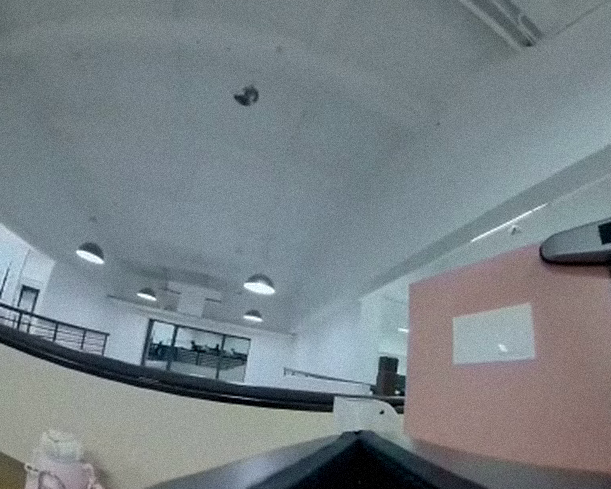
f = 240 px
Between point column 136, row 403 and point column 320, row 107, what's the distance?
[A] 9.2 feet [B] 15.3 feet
[A] 9.2 feet

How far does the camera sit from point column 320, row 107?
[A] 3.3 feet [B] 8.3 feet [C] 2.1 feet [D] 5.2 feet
[B] 8.3 feet

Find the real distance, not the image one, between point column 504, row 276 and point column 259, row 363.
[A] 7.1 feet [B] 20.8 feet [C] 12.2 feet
[B] 20.8 feet

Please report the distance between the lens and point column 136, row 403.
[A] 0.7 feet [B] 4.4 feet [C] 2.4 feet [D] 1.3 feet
[D] 1.3 feet

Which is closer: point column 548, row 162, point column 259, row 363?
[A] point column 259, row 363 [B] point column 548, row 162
[B] point column 548, row 162

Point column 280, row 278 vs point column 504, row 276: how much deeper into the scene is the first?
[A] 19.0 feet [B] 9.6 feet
[A] 19.0 feet

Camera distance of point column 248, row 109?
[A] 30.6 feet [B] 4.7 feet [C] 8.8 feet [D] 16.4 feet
[C] 8.8 feet

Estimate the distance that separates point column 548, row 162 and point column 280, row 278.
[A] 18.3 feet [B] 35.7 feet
[A] 18.3 feet

